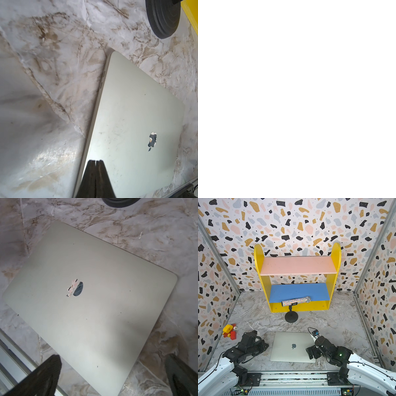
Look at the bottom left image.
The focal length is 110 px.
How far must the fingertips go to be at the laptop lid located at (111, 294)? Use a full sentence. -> The straight-line distance between the gripper tips and the laptop lid located at (111, 294) is 12.4cm.
